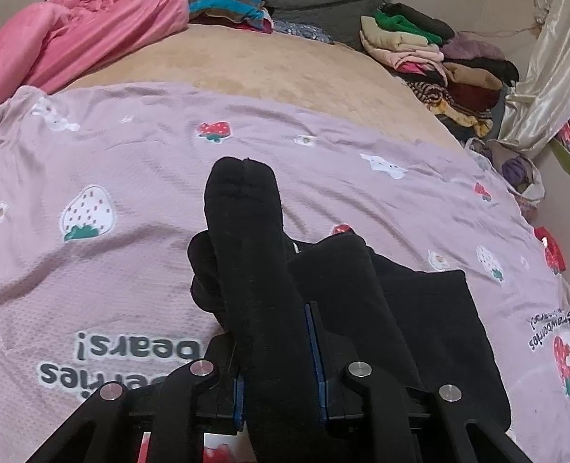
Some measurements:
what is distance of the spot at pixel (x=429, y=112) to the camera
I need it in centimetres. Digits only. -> 97.7
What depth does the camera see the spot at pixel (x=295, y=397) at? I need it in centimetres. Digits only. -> 7.6
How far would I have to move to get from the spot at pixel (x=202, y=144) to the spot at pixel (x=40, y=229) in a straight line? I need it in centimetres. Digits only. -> 24.5
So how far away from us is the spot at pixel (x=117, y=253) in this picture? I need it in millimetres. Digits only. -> 238
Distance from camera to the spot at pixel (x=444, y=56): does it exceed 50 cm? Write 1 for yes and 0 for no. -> 1
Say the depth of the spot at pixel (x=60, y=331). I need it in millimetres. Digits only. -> 177
